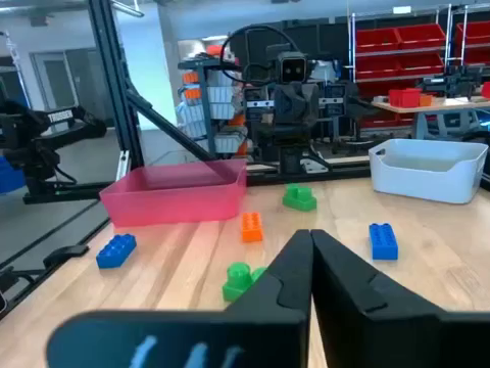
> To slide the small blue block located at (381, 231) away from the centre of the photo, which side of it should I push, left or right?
Left
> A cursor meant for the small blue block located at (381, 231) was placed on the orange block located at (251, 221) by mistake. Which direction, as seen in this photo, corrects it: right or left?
Right
